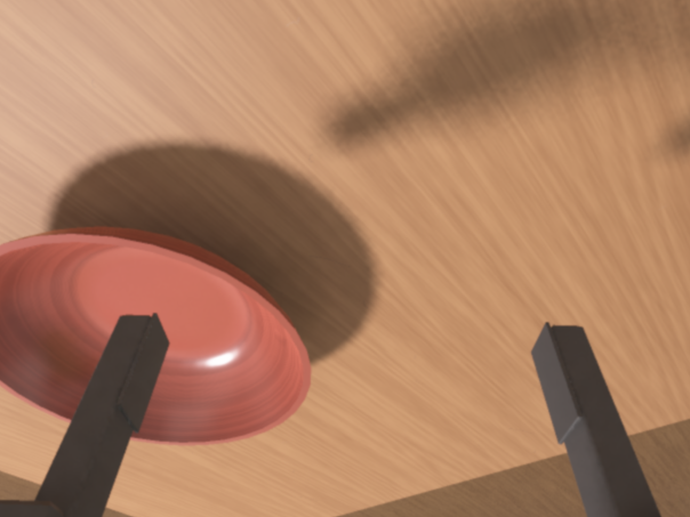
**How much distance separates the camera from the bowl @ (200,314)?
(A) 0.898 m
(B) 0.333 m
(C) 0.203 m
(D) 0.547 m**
C

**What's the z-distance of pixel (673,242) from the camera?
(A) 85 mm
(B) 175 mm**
B

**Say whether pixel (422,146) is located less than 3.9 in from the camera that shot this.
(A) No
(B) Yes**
A

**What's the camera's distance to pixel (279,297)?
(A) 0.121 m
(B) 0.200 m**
B

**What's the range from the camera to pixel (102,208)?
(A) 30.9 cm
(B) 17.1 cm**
B

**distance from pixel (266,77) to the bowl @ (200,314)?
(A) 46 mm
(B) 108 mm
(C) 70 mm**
B

